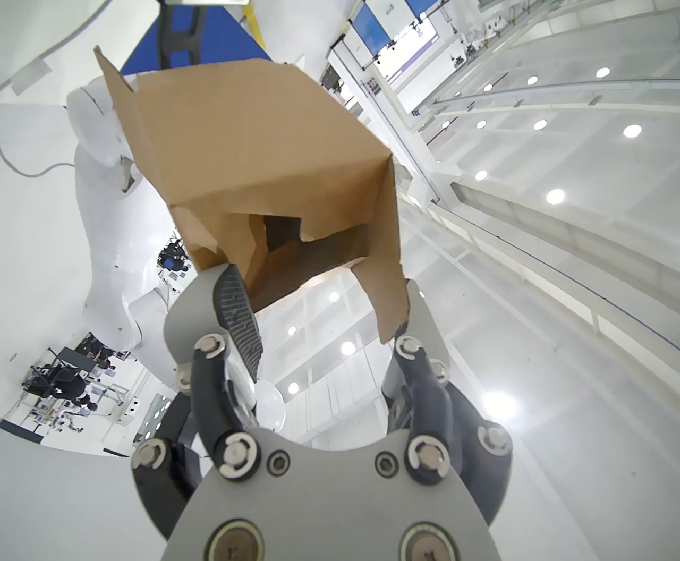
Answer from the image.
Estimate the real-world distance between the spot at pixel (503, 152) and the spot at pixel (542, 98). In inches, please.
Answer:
~45.1 inches
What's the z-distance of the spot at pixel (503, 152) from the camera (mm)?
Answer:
Somewhere near 5063 millimetres.
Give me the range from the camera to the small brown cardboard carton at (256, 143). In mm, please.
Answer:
Approximately 90 millimetres.
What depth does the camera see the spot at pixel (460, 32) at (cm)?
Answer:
It's roughly 509.3 centimetres from the lens.
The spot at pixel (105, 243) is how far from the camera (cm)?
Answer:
Around 30.8 centimetres.
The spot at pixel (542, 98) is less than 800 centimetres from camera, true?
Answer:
Yes
